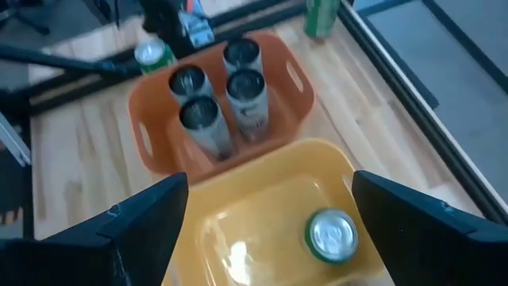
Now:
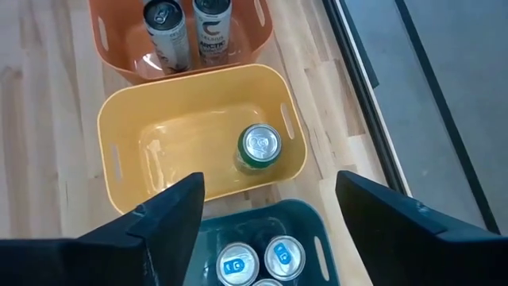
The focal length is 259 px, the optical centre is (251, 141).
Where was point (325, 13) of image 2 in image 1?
[363, 53]
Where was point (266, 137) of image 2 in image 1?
[337, 227]
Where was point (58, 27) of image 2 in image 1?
[107, 134]
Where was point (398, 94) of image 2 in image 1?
[459, 101]
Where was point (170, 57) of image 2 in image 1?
[212, 149]
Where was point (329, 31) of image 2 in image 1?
[373, 71]
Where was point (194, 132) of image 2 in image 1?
[250, 217]
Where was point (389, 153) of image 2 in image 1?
[493, 202]
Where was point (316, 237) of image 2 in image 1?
out of view
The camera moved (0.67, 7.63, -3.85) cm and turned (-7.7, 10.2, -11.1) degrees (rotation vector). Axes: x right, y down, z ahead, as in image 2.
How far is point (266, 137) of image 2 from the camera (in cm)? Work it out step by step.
In image 1: (337, 227)
Lens distortion: small
Corrected for the turn = (337, 227) rotated by (7.7, -10.2, 11.1) degrees = (273, 197)
Disparity in y = 197 − 137 = 60 px
Pixels from centre = 197 − 141 = 56 px
Depth = (focal length × move down − pixels from centre × move ahead) / disparity = (259 × 7.63 − 56 × (-3.85)) / 60 = (1976.17 − (-215.6)) / 60 = 2191.77 / 60 = 36.5 cm
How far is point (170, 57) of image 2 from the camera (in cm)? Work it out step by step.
In image 1: (212, 149)
Lens distortion: small
Corrected for the turn = (212, 149) rotated by (7.7, -10.2, 11.1) degrees = (165, 101)
Disparity in y = 101 − 57 = 44 px
Pixels from centre = 101 − 141 = -40 px
Depth = (focal length × move down − pixels from centre × move ahead) / disparity = (259 × 7.63 − (-40) × (-3.85)) / 44 = (1976.17 − 154) / 44 = 1822.17 / 44 = 41.4 cm
